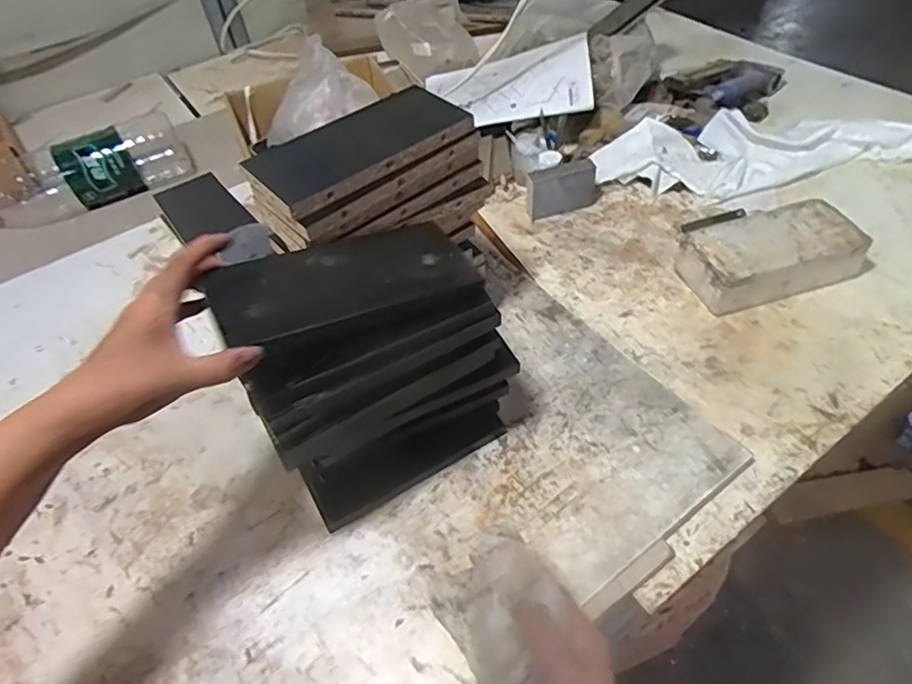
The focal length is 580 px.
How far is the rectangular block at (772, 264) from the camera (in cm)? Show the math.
Edges: (678, 277), (863, 231)
Actual size ≈ 24.3 cm
Size in the image = √((863 - 678)² + (277 - 231)²) = 191 px
Distance = focal length × actual size / size in the image = 580 × 24.3 / 191 = 73.8 cm
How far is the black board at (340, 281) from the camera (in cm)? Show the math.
Edges: (215, 319), (470, 261)
Actual size ≈ 20.5 cm
Size in the image = √((470 - 215)² + (319 - 261)²) = 262 px
Distance = focal length × actual size / size in the image = 580 × 20.5 / 262 = 45.4 cm
